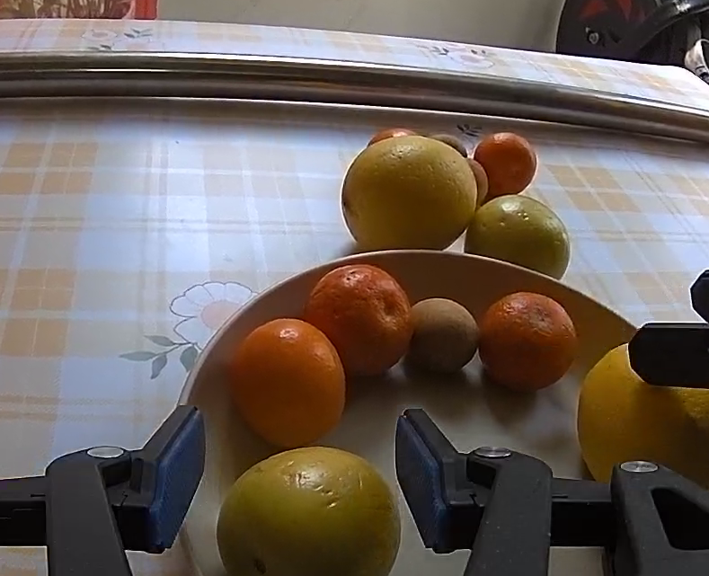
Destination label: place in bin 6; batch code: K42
**From this vantage point, how far off is the point at (465, 200) in mm?**
I'd estimate 286 millimetres.

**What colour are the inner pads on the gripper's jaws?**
The inner pads on the gripper's jaws are dark blue.

**Depth estimate for the spot at (220, 84), please. (in mm)**
Depth: 379 millimetres.

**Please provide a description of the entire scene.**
A pale plate holding orange, green, yellow and brown round fruits rests on a surface with a checked and floral pattern. More fruits are grouped just behind the plate, and a metallic strip runs across the background. Black gripper parts extend into the view from the lower edge and the right side.

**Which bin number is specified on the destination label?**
The destination label specifies bin 6.

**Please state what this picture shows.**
The picture shows several round fruits on and behind a pale plate on a checked, floral-patterned surface, with dark gripper jaws in the foreground.

